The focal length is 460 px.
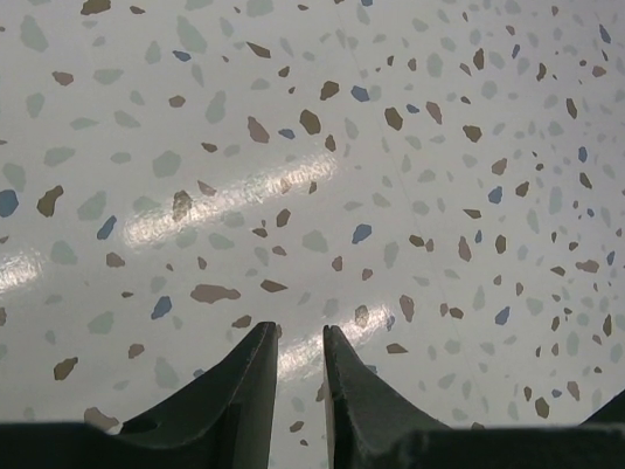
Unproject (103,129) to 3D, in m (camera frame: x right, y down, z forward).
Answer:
(-0.128, -0.064, 0.283)

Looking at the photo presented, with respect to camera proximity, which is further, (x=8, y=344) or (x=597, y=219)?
(x=597, y=219)

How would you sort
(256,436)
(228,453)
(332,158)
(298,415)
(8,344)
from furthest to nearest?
(332,158)
(298,415)
(8,344)
(256,436)
(228,453)

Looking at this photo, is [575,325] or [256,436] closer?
[256,436]

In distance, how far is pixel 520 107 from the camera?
0.411m

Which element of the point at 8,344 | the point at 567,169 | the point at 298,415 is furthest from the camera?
the point at 567,169

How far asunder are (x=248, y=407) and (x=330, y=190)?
0.835 feet

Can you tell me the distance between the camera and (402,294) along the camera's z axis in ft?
1.123

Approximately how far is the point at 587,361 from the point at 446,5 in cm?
34.1

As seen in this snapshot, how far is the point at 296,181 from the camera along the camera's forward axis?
0.323 metres

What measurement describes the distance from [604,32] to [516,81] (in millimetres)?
145

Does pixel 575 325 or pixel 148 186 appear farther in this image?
pixel 575 325

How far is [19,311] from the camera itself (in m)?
0.254

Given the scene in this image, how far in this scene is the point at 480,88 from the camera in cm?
39.6

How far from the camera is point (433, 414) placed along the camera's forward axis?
13.35 inches

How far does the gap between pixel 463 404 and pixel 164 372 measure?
227 mm

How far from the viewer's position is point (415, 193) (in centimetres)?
35.8

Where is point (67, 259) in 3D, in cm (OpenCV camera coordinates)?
(-14.2, 1.4, 26.6)

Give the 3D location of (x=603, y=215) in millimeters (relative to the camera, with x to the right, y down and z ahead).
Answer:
(283, -18, 433)

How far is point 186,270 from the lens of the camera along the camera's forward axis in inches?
11.37

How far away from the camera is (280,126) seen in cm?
32.5

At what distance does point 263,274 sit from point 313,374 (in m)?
0.077

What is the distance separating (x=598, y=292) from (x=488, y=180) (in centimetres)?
16.0
